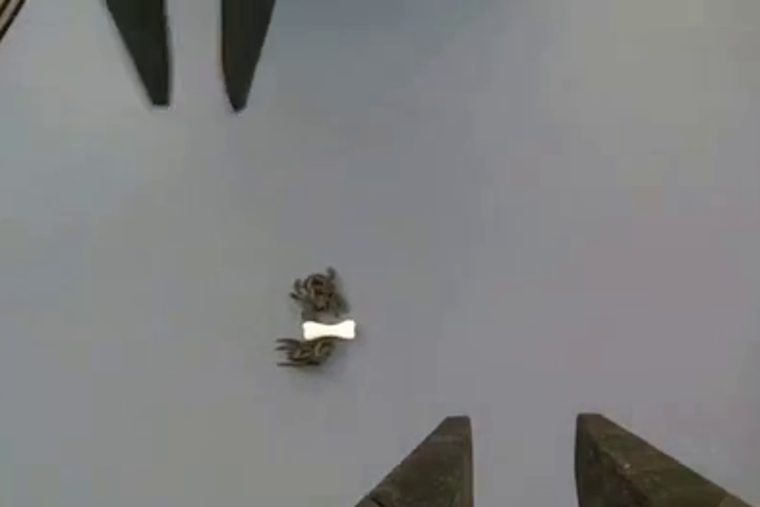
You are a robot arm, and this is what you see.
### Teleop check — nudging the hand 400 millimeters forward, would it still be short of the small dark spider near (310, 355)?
No.

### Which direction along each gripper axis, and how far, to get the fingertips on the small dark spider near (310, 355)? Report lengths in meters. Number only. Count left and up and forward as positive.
(0.08, -0.05, 0.19)

